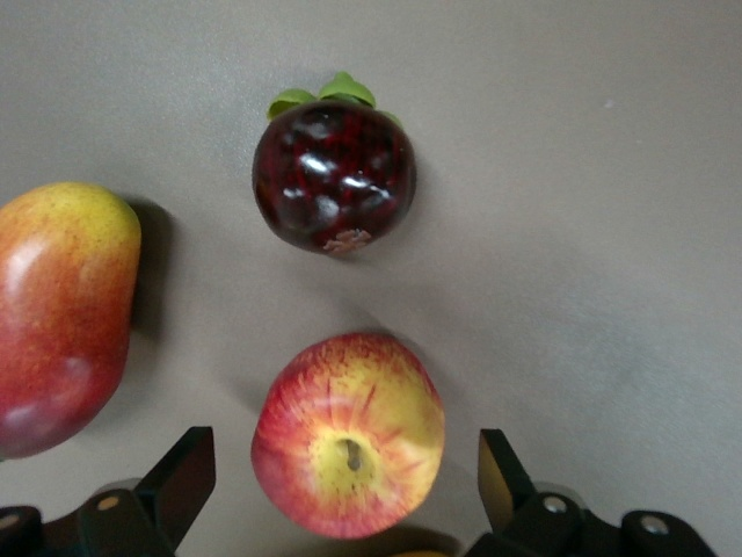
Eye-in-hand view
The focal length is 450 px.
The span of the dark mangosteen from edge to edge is 5.8cm.
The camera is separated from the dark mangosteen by 14.9cm.
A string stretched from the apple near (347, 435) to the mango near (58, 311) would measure 11.5cm.
